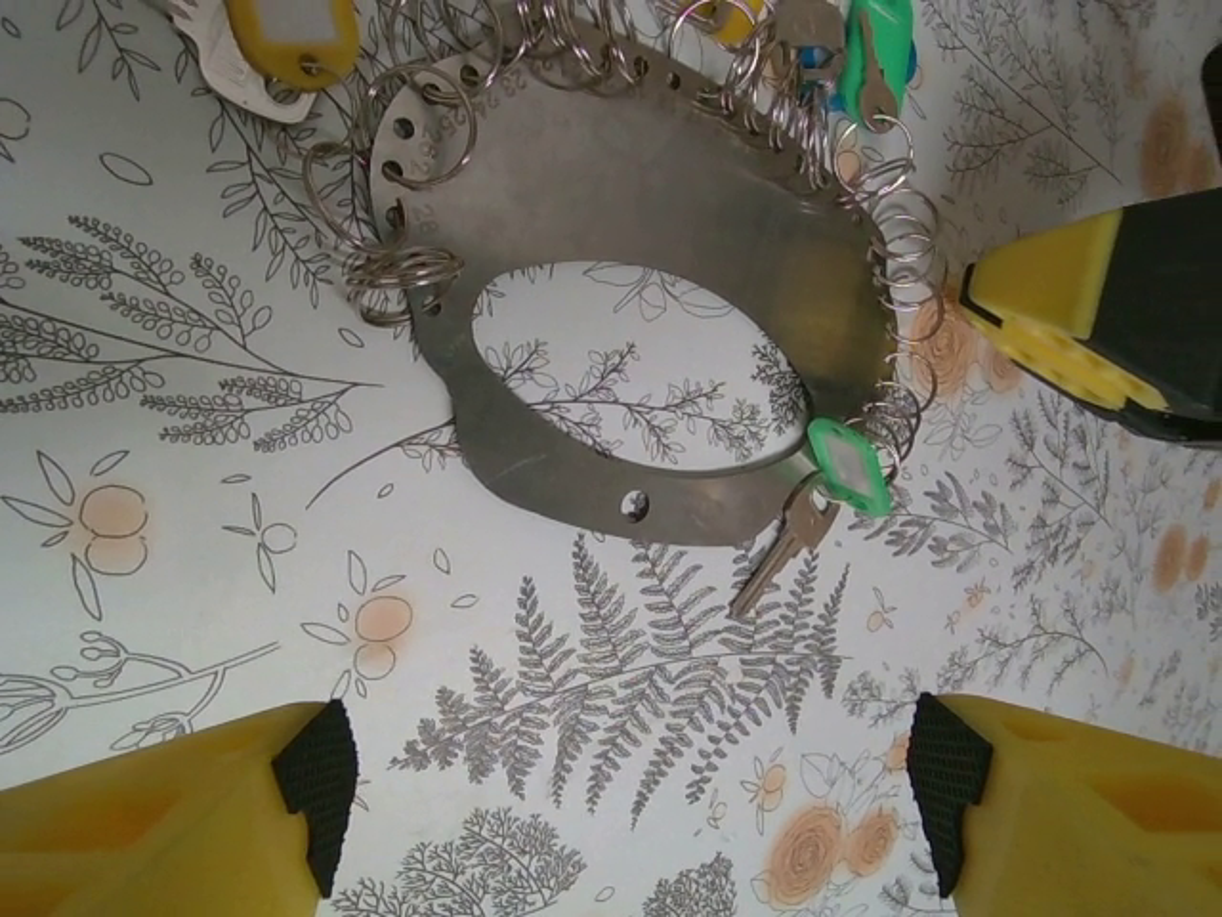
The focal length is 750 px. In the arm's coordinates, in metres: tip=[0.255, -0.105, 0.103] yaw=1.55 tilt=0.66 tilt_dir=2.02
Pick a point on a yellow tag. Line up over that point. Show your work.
Yellow tag: at (302, 42)
Going straight down, the gripper lands at: (400, 557)
Gap right in the picture ≈ -0.014 m
Gap up in the picture ≈ 0.105 m
Picture right, in the arm's axes = (cos(yaw), sin(yaw)) = (cos(1.55), sin(1.55)) = (0.021, 1.000)
Picture up, in the arm's axes = (-sin(yaw), cos(yaw)) = (-1.000, 0.021)
Move = gap right × picture right + gap up × picture up = -0.014 × (0.021, 1.000) + 0.105 × (-1.000, 0.021) = (-0.105, -0.012) m
Target = tip + move = (0.255, -0.105) + (-0.105, -0.012) = (0.150, -0.117) m
Distance to move = √((-0.105)² + (-0.012)²) = 0.106 m
Lined up already (within 0.02 m)? 0.106 ≥ 0.02, so no
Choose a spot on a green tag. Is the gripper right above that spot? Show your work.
Green tag: at (850, 472)
Going straight down, the gripper lands at: (400, 557)
Gap right in the picture ≈ 0.139 m
Gap up in the picture ≈ 0.004 m
Picture right, in the arm's axes = (cos(yaw), sin(yaw)) = (cos(1.55), sin(1.55)) = (0.021, 1.000)
Picture up, in the arm's axes = (-sin(yaw), cos(yaw)) = (-1.000, 0.021)
Move = gap right × picture right + gap up × picture up = 0.139 × (0.021, 1.000) + 0.004 × (-1.000, 0.021) = (-0.001, 0.139) m
Target = tip + move = (0.255, -0.105) + (-0.001, 0.139) = (0.254, 0.034) m
Distance to move = √((-0.001)² + 0.139²) = 0.139 m
Lined up (within 0.02 m)? 0.139 ≥ 0.02, so no
